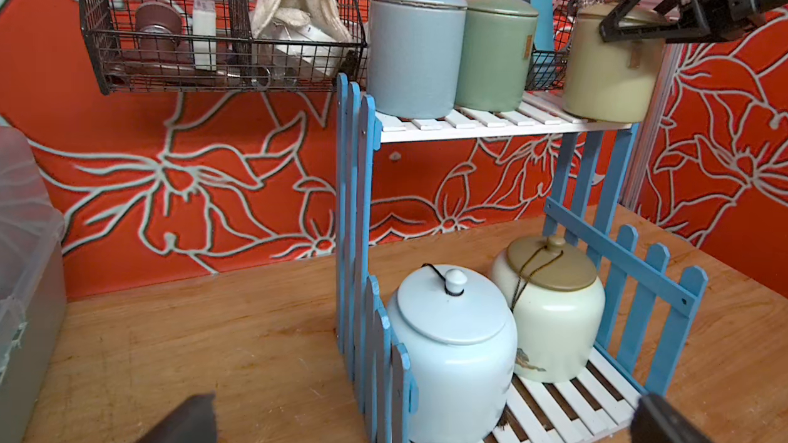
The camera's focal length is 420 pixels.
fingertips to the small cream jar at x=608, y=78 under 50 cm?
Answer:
Yes.
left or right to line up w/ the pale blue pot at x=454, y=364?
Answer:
Right, that's it.
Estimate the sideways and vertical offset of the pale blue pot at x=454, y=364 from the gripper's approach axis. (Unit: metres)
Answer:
The in-plane displacement from the gripper axis to the pale blue pot at x=454, y=364 amounts to 0.03 m right and 0.18 m down.
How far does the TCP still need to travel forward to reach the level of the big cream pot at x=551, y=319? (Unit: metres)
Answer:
Still 0.25 m.
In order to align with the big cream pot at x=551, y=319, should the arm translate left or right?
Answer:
The big cream pot at x=551, y=319? right.
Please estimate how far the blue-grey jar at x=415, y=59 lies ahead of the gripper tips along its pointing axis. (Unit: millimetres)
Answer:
Roughly 257 mm.
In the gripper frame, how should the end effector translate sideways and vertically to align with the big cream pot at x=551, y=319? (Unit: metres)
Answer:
The gripper should go 0.13 m right and 0.22 m down.
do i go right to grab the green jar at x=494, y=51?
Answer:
Yes.
